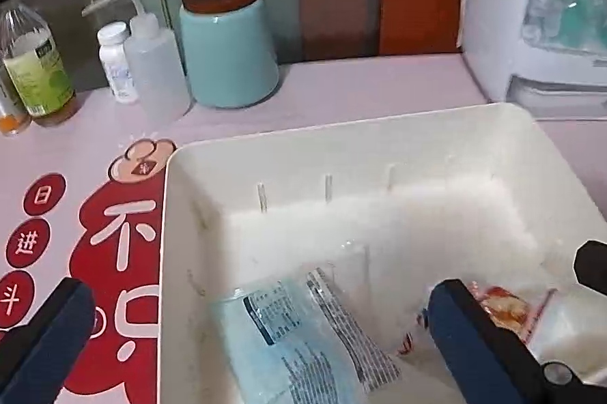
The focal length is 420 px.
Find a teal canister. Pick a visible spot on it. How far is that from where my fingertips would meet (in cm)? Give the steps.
Where the fingertips would meet: pixel (255, 276), depth ~ 13.1 cm
Teal canister: pixel (231, 60), depth ~ 45.4 cm
Ahead = object depth - fingertip depth = 45.4 - 13.1 = 32.3 cm
Right of the fingertips ~ -2.8 cm
Down from the fingertips ~ -15.2 cm
Total distance = sqrt(ahead**2 + right**2 + down**2) = sqrt(32.3**2 + (-2.8)**2 + (-15.2)**2) = 35.8 cm
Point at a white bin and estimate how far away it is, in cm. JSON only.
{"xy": [462, 192], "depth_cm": 37.2}
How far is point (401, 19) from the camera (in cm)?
54.0
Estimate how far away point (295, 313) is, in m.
0.270
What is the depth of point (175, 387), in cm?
21.1
